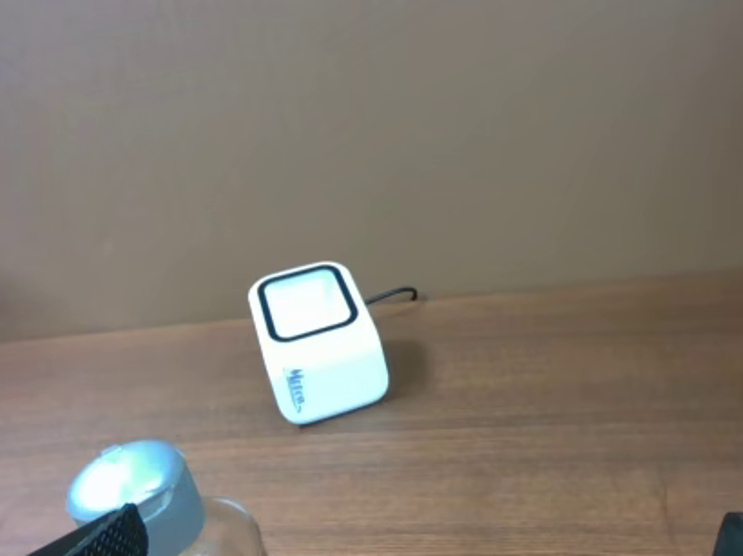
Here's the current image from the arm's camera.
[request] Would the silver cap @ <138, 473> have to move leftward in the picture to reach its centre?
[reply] no
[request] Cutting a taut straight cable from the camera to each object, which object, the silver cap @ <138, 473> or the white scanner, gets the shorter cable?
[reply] the silver cap
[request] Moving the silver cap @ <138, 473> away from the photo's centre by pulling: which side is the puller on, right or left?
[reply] left
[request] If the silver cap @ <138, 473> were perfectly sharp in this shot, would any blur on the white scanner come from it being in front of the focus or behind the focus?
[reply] behind the focus
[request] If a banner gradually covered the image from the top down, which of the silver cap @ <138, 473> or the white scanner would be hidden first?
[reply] the white scanner
